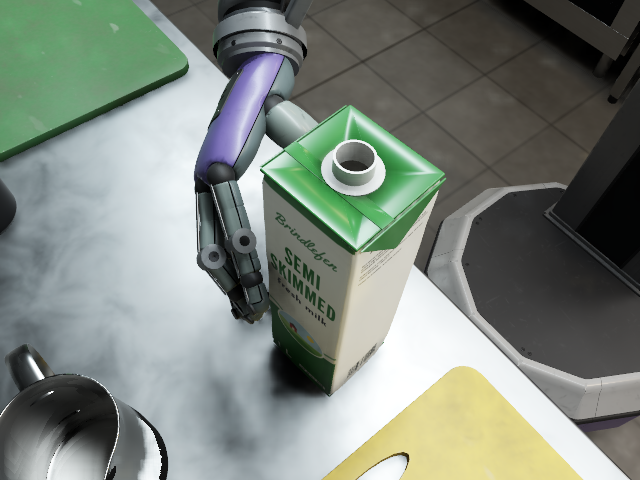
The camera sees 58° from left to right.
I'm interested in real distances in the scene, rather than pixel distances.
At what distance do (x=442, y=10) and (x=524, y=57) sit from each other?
0.36 meters

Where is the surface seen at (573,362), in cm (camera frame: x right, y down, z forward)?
(51.5, 24.9, 116.5)

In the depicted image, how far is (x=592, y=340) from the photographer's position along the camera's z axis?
3.912 feet

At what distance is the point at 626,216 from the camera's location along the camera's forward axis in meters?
1.18

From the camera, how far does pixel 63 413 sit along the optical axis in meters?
0.39

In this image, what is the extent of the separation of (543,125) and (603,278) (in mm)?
755

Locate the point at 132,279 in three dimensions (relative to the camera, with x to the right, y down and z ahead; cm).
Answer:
(-16.2, 3.4, 49.7)

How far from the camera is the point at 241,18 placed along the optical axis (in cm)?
37.5

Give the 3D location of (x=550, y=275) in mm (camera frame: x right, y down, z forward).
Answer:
(511, 79, 1272)

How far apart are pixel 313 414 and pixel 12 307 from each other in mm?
266

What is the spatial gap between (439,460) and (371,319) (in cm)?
12.9

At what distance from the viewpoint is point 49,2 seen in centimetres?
67.5

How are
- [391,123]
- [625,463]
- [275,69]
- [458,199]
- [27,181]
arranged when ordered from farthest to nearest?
1. [391,123]
2. [458,199]
3. [625,463]
4. [27,181]
5. [275,69]

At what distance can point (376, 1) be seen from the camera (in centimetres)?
218.0

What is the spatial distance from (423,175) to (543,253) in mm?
1115

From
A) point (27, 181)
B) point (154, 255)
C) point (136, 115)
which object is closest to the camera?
point (154, 255)

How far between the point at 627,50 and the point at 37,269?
1.92 m

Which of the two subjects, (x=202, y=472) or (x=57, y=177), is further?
(x=57, y=177)

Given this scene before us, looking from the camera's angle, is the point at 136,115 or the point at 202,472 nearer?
the point at 202,472

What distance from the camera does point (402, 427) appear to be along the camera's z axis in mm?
428

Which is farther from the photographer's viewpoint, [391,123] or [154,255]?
[391,123]

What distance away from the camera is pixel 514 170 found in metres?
1.76

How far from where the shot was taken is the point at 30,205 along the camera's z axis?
21.01 inches
